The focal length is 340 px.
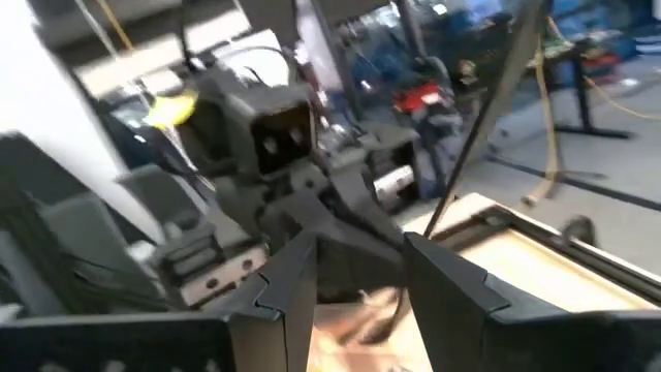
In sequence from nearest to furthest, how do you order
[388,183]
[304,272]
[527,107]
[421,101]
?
[304,272]
[388,183]
[421,101]
[527,107]

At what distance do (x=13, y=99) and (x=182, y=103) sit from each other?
3.474 meters

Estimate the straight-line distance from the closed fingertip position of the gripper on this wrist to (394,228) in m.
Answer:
0.058

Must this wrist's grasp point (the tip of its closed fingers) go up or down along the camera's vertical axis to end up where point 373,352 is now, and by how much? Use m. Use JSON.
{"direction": "down", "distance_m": 0.225}

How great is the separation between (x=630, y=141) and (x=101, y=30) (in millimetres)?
4363

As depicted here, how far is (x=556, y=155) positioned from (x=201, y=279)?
2.806 metres

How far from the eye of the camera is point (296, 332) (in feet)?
0.227

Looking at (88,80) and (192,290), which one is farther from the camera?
(88,80)

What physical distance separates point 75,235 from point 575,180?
9.869ft

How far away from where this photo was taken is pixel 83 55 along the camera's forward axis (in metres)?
2.896

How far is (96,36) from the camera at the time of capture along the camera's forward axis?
286.5 cm

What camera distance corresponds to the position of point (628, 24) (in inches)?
144.40

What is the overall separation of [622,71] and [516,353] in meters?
4.896

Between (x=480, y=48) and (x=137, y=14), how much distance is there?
2.798m

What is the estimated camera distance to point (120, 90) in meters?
3.038

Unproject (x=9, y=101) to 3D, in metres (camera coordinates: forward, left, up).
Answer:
(2.601, 2.565, 0.655)

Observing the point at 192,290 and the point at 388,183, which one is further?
the point at 388,183

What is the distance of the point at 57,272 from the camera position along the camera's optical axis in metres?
0.489

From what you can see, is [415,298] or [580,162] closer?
[415,298]

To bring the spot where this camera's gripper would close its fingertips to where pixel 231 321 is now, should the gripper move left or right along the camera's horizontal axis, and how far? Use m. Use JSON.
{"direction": "left", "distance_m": 0.022}

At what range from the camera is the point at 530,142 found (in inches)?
124.02

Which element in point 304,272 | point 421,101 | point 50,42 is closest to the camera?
point 304,272

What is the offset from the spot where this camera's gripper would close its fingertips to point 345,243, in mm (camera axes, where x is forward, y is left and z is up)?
(54, 6, -10)

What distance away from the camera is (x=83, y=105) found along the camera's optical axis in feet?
9.559

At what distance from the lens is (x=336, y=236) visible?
0.167 metres

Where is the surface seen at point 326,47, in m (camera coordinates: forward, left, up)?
(0.973, 0.029, 0.403)

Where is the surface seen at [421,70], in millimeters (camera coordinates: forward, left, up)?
(2915, -742, 1000)
